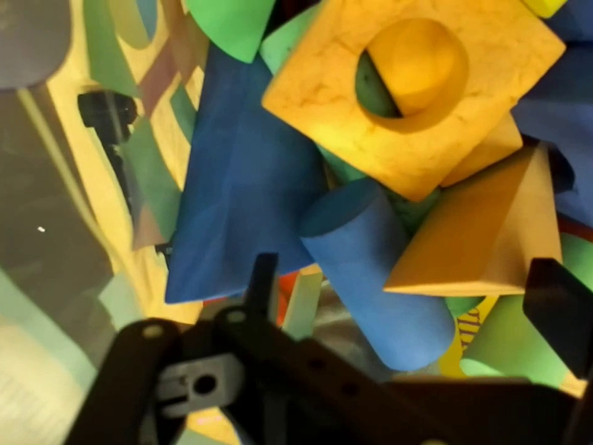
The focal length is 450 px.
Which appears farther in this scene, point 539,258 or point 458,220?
point 458,220

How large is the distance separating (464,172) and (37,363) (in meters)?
0.165

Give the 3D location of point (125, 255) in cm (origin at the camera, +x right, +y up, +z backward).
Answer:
(-5.7, -1.1, -15.6)

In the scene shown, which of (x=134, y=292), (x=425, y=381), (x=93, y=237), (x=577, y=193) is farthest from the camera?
(x=577, y=193)

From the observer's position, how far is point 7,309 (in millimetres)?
115

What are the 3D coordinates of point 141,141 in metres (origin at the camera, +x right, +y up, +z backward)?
(-0.055, 0.029, -0.164)

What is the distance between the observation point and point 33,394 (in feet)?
0.409

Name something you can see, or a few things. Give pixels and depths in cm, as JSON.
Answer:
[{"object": "orange wedge block", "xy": [481, 234], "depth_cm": 15.6}, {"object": "blue wedge", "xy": [241, 178], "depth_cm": 17.8}, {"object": "blue cylinder", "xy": [382, 277], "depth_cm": 17.5}, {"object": "green cylinder", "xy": [517, 343], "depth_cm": 18.2}]

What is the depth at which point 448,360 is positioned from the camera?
0.235 metres

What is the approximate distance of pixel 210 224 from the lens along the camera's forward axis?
6.95 inches

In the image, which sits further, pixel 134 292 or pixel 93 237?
pixel 134 292

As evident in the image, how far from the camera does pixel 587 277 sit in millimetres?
189

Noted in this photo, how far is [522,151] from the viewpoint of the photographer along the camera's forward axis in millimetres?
187

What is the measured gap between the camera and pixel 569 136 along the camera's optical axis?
166 mm

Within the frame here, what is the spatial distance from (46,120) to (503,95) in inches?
5.69

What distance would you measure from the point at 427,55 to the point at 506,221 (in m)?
0.067

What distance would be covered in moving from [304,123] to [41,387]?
0.373 feet

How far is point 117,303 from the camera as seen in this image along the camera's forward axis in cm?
15.3
